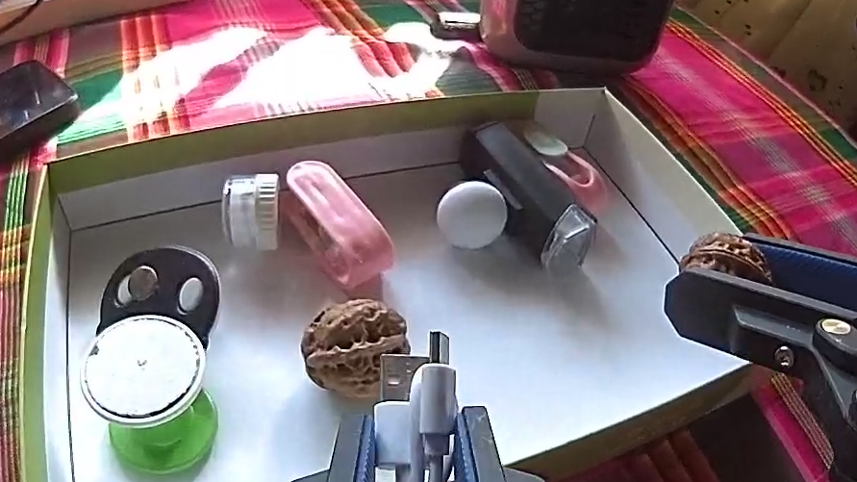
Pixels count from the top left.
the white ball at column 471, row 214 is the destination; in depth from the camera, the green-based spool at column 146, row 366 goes farther
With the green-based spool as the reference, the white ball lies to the right in the picture.
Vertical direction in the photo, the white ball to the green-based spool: down.
